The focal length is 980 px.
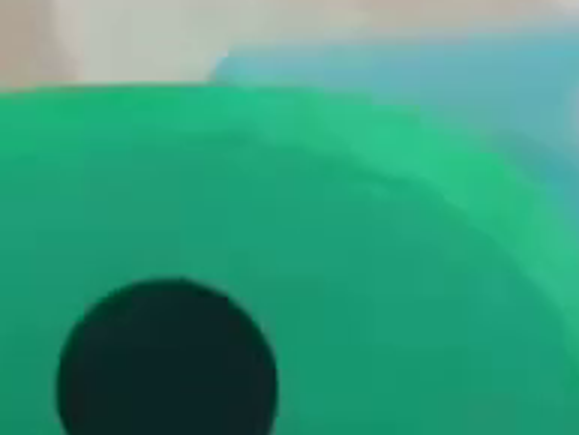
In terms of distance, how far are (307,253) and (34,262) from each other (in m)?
0.019

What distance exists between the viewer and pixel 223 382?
0.223 ft

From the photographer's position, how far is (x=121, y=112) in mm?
71

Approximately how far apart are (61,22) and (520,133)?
0.638 ft

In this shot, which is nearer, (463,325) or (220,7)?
(463,325)

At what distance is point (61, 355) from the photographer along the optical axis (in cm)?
6.5

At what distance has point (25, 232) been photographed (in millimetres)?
66

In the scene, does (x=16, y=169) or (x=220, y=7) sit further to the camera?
(x=220, y=7)

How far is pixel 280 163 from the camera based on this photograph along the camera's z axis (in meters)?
0.072

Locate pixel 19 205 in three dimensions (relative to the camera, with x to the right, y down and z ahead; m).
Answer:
(-0.019, -0.001, 0.067)

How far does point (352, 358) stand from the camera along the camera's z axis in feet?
0.232

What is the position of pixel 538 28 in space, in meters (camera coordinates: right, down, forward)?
(0.109, -0.086, 0.487)

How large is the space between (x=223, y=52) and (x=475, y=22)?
12.0cm

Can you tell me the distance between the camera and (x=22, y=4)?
1.372 feet

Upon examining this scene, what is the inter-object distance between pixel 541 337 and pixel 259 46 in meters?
0.375

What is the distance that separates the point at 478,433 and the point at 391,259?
0.044 feet

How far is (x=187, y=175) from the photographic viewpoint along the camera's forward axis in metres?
0.070

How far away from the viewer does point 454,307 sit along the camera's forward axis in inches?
2.89

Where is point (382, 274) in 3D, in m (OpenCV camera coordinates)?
(0.006, 0.004, 0.072)
